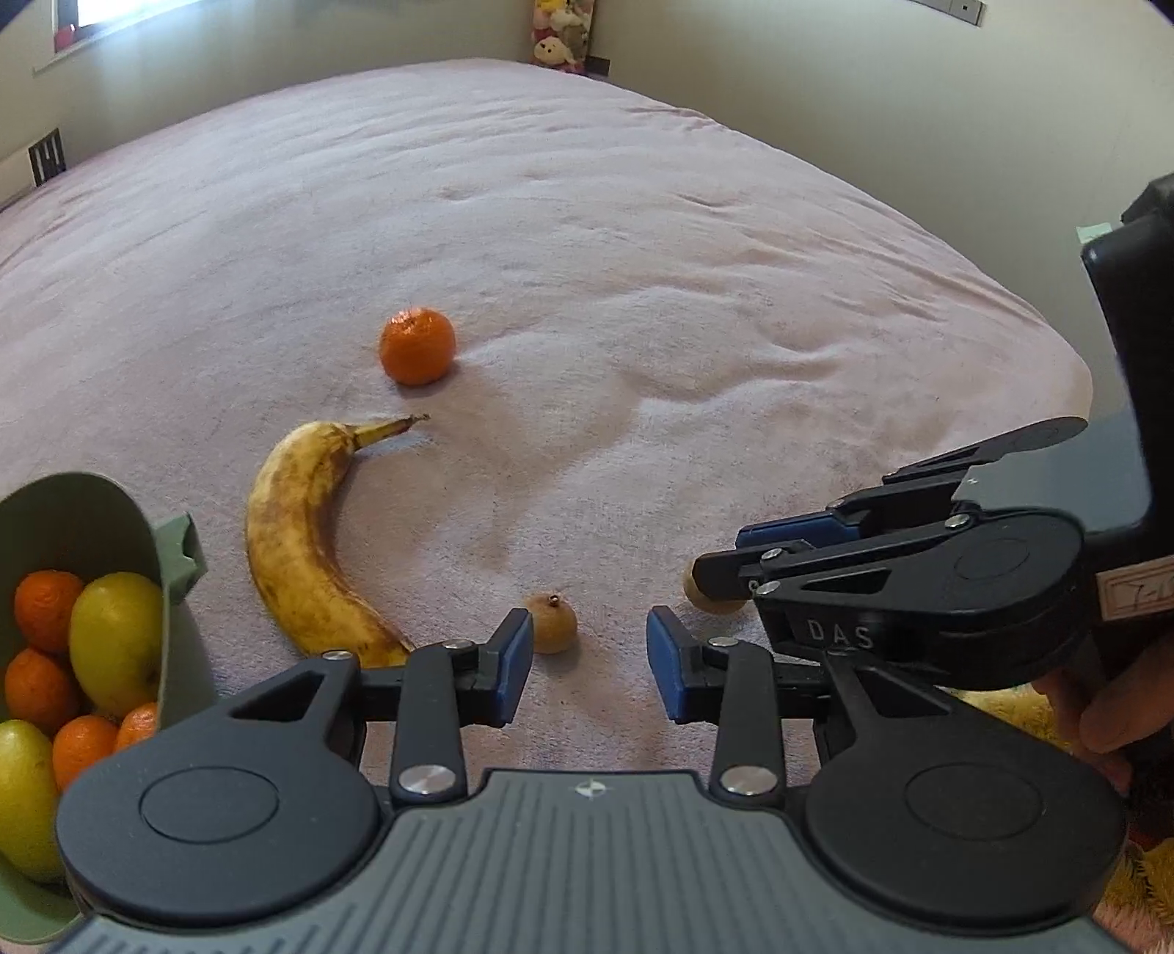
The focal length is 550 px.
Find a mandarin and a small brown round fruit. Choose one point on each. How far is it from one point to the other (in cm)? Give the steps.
Mandarin: at (418, 346), depth ≈ 29.5 cm
Small brown round fruit: at (551, 621), depth ≈ 21.2 cm
Difference across the image ≈ 15.8 cm
Depth difference = 29.5 - 21.2 = 8.3 cm
Distance = √(difference across the image² + depth difference²) = √(15.8² + 8.3²) = 17.8 cm
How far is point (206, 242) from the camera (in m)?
0.421
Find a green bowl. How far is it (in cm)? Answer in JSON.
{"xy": [174, 586], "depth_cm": 13.4}
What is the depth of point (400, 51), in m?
1.616
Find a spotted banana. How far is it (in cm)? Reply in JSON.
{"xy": [299, 543], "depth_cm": 20.5}
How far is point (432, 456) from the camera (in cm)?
27.9
